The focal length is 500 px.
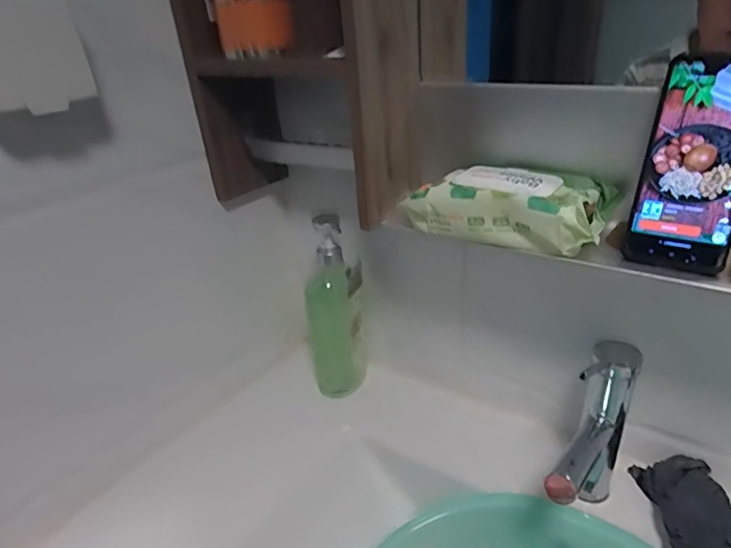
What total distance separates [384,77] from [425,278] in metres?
0.271

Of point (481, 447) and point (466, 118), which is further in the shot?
point (481, 447)

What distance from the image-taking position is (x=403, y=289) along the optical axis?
0.719 m

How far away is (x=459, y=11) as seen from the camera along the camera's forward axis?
1.989ft

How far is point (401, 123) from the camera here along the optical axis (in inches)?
22.50

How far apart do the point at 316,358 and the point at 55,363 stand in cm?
34.4

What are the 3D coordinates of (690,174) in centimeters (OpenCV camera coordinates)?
(26.6, -8.0, 40.1)

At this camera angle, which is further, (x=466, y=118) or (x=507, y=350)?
(x=507, y=350)

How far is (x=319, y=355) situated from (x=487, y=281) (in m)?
0.291

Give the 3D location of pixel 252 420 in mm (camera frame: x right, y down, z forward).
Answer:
(-165, 216, 735)

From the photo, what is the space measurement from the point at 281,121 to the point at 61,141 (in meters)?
0.306

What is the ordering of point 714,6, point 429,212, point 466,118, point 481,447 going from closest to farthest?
point 429,212, point 466,118, point 481,447, point 714,6

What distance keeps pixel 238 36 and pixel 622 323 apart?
0.552 metres

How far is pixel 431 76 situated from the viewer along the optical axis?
58.1 centimetres

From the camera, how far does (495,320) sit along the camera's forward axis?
0.661 metres

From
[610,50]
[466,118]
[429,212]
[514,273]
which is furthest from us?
[610,50]

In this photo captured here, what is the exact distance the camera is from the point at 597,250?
46.3 cm

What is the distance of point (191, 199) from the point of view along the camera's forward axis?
65.8 cm

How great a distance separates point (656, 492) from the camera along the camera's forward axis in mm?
534

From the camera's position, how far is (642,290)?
0.559 meters

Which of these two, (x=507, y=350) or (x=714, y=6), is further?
(x=714, y=6)

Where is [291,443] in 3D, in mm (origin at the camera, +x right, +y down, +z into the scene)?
(-105, 245, 718)

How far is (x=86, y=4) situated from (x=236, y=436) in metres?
0.528
